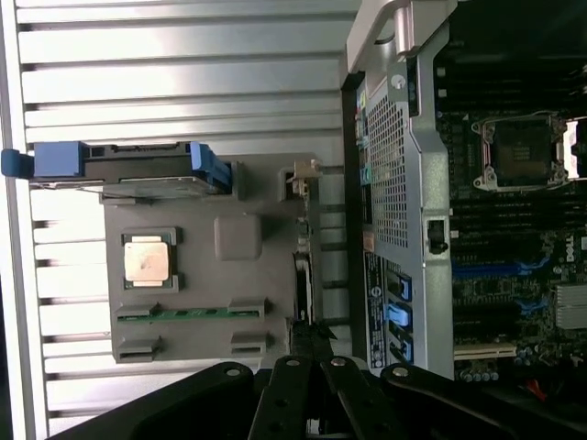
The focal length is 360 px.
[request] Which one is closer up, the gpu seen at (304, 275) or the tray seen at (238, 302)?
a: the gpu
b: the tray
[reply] a
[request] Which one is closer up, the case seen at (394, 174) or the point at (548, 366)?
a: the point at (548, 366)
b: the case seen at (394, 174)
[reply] b
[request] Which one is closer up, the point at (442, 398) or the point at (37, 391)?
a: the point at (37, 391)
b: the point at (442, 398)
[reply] b
